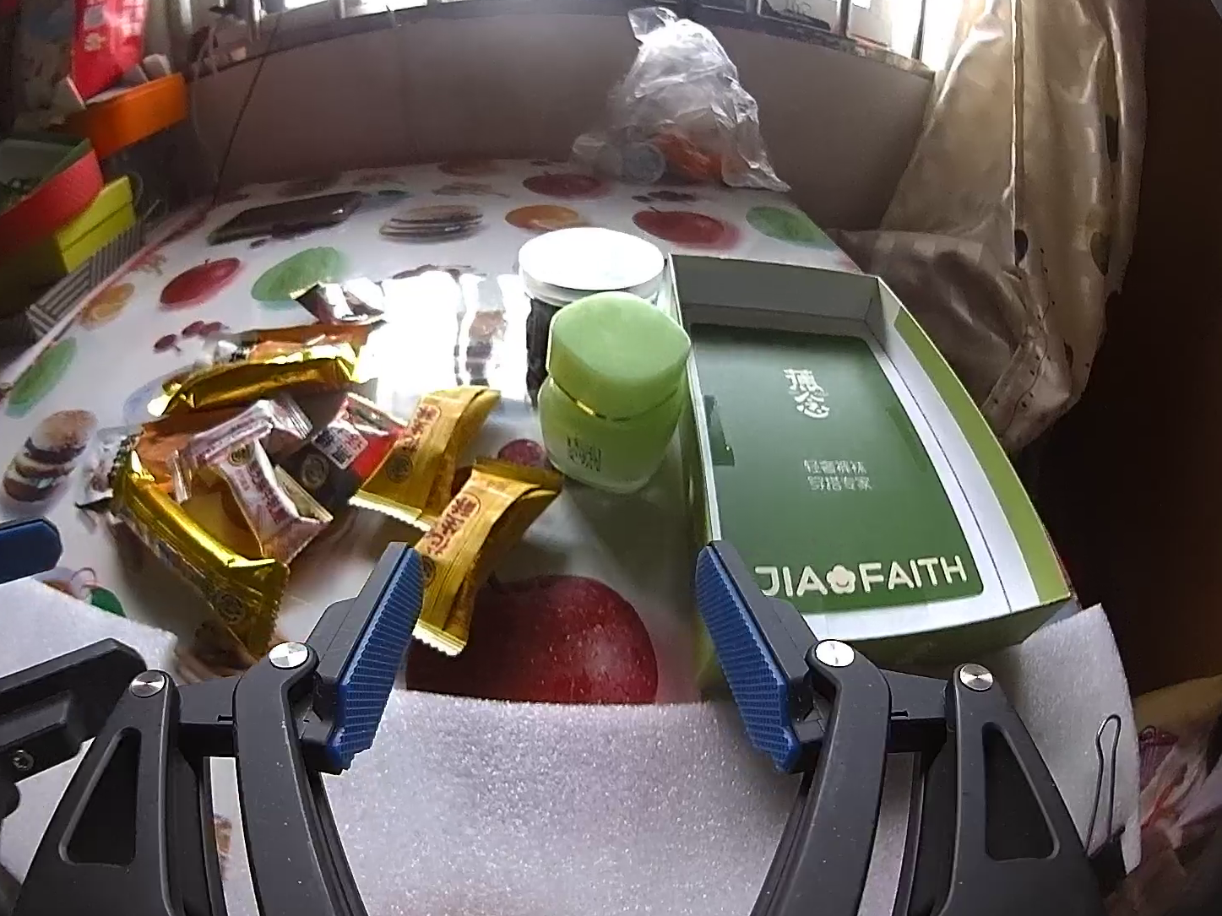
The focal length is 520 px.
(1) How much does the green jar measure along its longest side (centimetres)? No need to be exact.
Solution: 8
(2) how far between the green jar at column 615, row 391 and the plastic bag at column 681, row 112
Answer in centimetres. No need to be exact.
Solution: 43
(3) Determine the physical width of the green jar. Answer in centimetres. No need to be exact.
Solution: 5
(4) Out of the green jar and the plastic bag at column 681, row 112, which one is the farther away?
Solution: plastic bag
